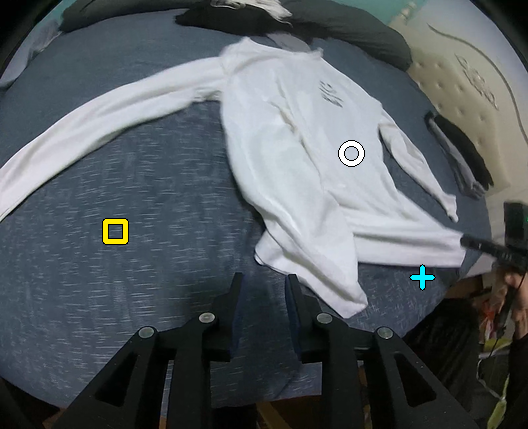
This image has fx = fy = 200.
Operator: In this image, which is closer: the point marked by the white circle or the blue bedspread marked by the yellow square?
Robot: Pretty sure it's the blue bedspread marked by the yellow square.
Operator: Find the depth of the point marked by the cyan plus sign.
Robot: Roughly 10.5 inches.
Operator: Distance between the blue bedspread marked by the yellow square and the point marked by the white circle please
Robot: It's about 13.5 inches.
